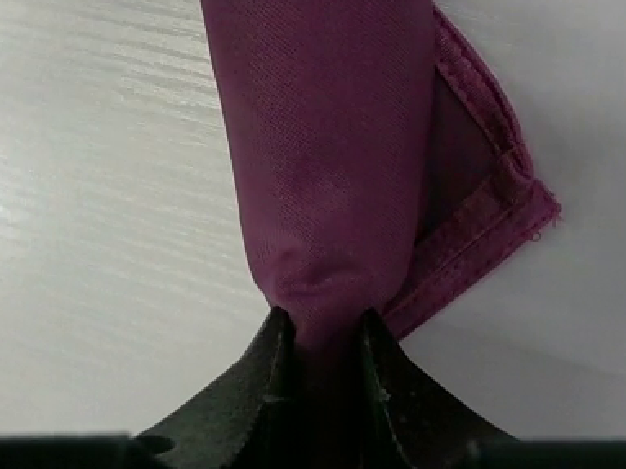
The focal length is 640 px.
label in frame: no
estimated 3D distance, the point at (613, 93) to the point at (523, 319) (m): 0.052
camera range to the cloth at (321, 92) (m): 0.112
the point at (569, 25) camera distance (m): 0.119
